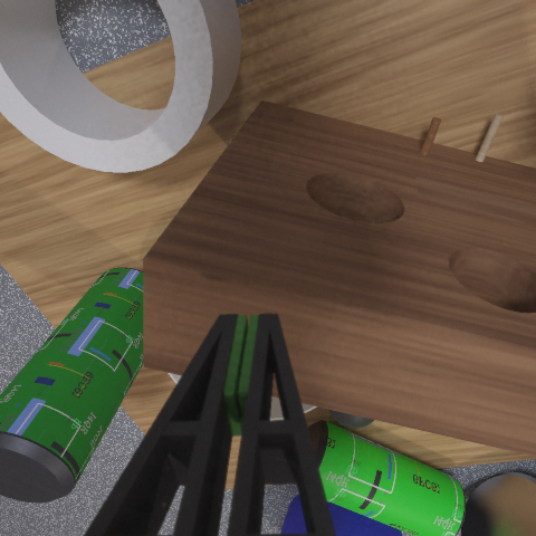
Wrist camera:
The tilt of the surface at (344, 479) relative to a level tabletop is 38 deg.
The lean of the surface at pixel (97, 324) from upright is 0 deg.
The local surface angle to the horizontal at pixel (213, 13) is 90 deg.
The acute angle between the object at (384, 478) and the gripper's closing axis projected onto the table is 29 deg.
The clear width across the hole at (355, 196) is 0.04 m.
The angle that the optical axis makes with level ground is 54 deg.
